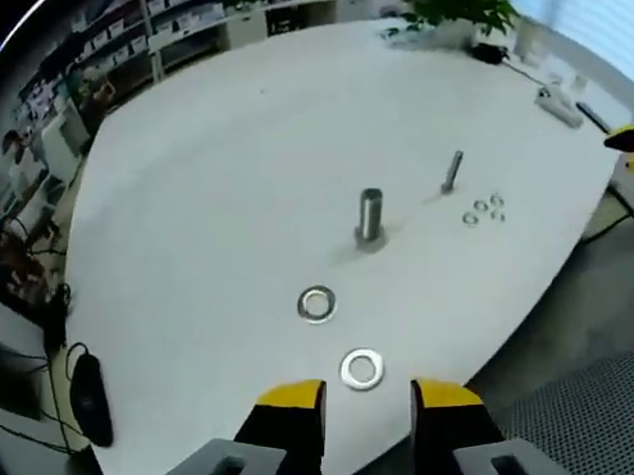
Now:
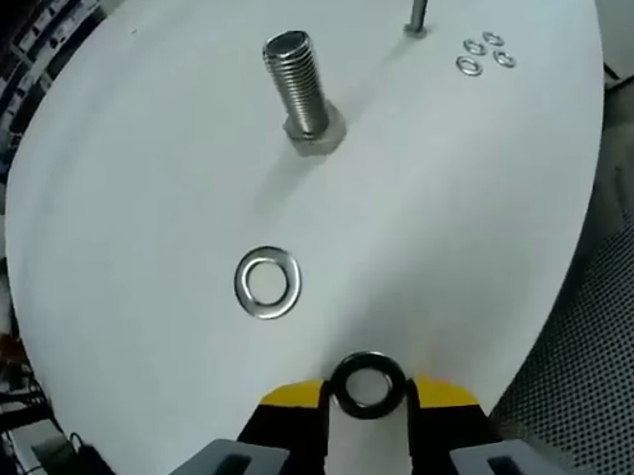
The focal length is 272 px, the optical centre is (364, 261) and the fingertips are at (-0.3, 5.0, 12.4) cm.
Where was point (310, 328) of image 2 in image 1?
[333, 336]
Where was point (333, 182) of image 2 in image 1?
[374, 268]
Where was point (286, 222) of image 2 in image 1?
[339, 279]
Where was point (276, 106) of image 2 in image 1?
[351, 214]
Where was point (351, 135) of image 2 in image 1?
[390, 245]
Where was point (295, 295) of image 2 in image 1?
[331, 316]
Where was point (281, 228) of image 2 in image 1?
[334, 281]
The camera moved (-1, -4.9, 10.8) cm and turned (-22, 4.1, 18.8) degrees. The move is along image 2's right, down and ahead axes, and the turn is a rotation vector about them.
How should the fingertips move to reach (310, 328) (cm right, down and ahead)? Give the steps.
In image 1: (333, 336)
Lens distortion: small
Corrected for the turn = (333, 336) rotated by (22, -4.1, -18.8) degrees = (323, 241)
Parallax in y = 241 − 328 = -87 px
Pixels from centre = 241 − 261 = -20 px
Depth = (focal length × move down − pixels from centre × move ahead) / parallax = (272 × (-4.9) − (-20) × 10.8) / (-87) = (-1332.8 − (-216)) / (-87) = -1116.8 / (-87) = 12.8 cm
Right of the camera ≈ -2.6 cm
Down from the camera ≈ 3.3 cm
From the fingertips = (right, down, depth) − fingertips = (-2.6, 3.3, 12.8) − (-0.3, 5.0, 12.4) = (-2.3, -1.7, 0.4) cm
Would the fingertips close on that exact spot? maybe
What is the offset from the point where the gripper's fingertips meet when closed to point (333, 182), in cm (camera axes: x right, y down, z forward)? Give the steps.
In image 1: (374, 268)
Lens distortion: too large to triangulate
Depth by eye ≈ 13.8 cm
Right of the camera = (x − centre x) × depth / focal length = (333 − 364) × 13.8 / 272 = -1.6 cm
Down from the camera = (y − centre y) × depth / focal length = (182 − 261) × 13.8 / 272 = -4.0 cm
From the fingertips = (right, down, depth) − fingertips = (-1.6, -4.0, 13.8) − (-0.3, 5.0, 12.4) = (-1.3, -9.0, 1.4) cm
Would the fingertips close on that exact spot? no
